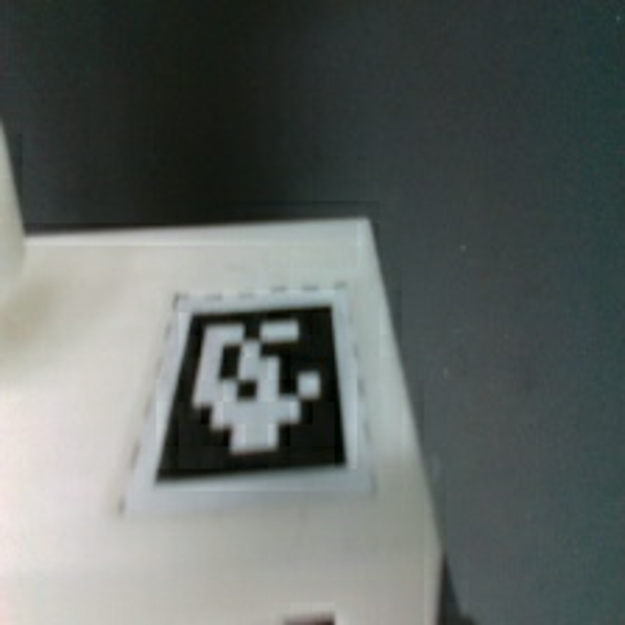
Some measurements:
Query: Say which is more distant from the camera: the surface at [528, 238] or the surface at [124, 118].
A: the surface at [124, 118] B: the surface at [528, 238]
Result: B
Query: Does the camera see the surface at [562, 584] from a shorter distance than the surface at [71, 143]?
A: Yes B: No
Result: B
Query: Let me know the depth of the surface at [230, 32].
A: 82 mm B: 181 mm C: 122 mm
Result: C
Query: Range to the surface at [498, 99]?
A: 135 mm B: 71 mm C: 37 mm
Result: A
